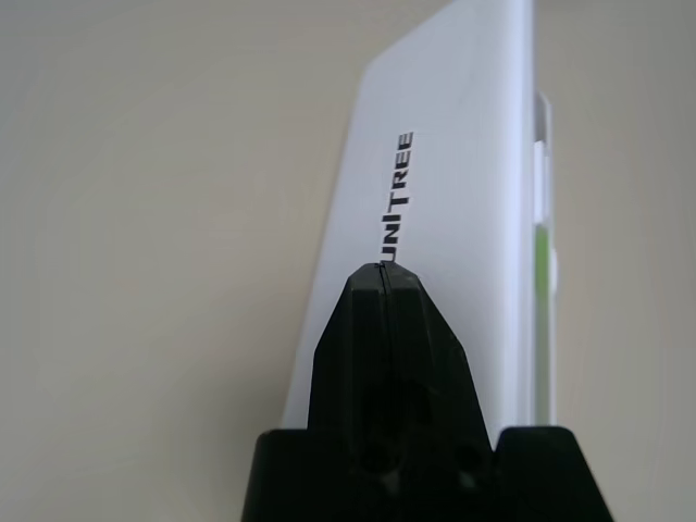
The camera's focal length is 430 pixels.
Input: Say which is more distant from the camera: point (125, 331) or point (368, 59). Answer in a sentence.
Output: Comparing how far point (125, 331) and point (368, 59) are from the camera, the farther is point (368, 59).
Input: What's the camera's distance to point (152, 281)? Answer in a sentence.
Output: In this image, the depth of point (152, 281) is roughly 194 mm.
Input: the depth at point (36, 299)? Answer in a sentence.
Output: The distance from the camera to point (36, 299) comes out to 196 mm.
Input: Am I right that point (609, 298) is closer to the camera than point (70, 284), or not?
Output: Yes.
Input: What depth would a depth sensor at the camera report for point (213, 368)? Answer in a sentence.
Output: From where the picture was taken, point (213, 368) is about 173 mm away.
